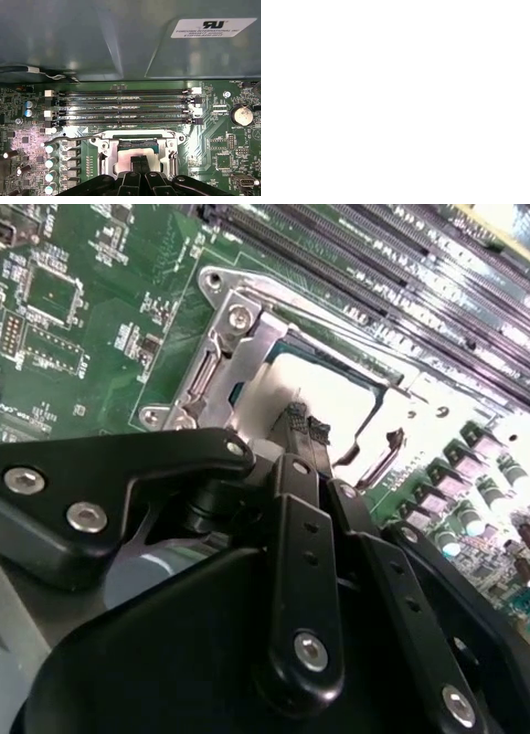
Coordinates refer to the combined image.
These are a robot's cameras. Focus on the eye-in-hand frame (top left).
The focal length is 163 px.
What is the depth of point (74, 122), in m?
0.17
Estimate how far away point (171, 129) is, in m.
0.17
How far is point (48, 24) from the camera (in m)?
0.07
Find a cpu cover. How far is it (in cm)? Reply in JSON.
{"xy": [105, 157], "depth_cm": 17.0}
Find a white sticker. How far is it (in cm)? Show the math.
Location: (215, 28)
Opposite edges: (175, 28), (245, 27)
Apparent size = sqrt((245 - 175)^2 + (28 - 27)^2) = 70 px
True size: about 3.0 cm
Depth = focal length * true size / apparent size = 163 * 3.0 / 70 = 7.0 cm
